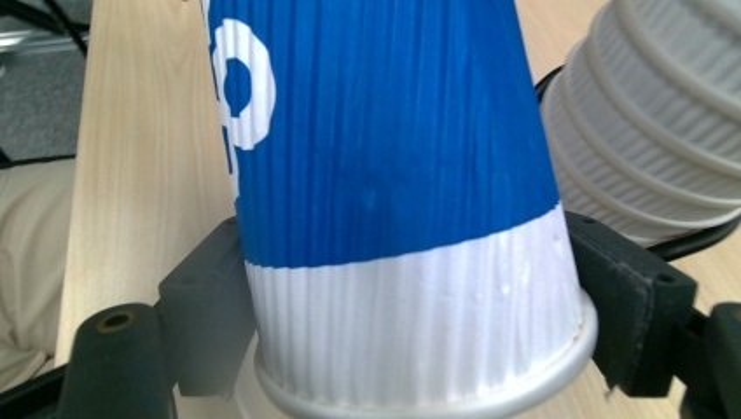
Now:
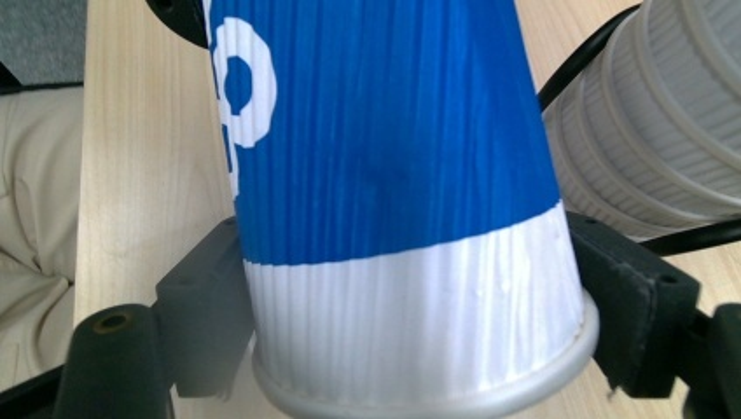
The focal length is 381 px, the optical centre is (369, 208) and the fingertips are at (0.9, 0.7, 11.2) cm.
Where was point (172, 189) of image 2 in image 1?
[158, 250]
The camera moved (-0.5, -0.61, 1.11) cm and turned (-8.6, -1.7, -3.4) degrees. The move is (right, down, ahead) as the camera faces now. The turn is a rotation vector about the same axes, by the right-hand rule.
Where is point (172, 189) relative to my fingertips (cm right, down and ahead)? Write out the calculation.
Match in image 1: (158, 250)
Lens distortion: small, but the parallax is too slight for a reliable depth
Estimated depth: about 23.8 cm
Right of the camera = (x - centre x) * depth / focal length = (172 - 369) * 23.8 / 381 = -12.3 cm
Down from the camera = (y - centre y) * depth / focal length = (189 - 208) * 23.8 / 381 = -1.2 cm
Offset = (right, down, depth) - fingertips = (-12.3, -1.2, 23.8) - (0.9, 0.7, 11.2) = (-13.2, -1.9, 12.6) cm
If I closed now, would that point be between the fingertips? no
